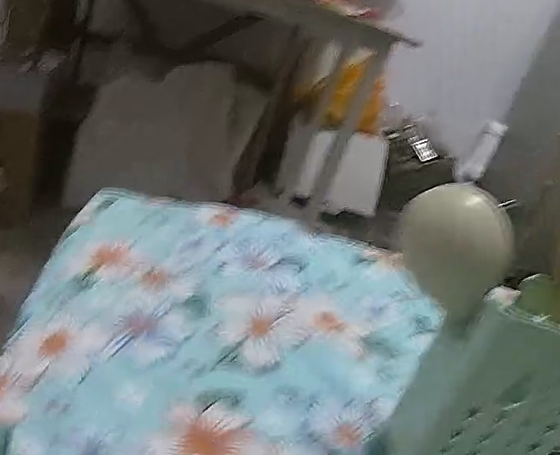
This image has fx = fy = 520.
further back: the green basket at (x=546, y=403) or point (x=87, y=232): Point (x=87, y=232).
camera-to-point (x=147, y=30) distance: 72 inches.
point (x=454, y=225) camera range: 9 inches.
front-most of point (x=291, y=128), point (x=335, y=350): Point (x=335, y=350).
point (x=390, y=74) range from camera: 87 inches.
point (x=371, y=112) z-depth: 77 inches.
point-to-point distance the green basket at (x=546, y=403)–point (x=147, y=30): 76 inches.
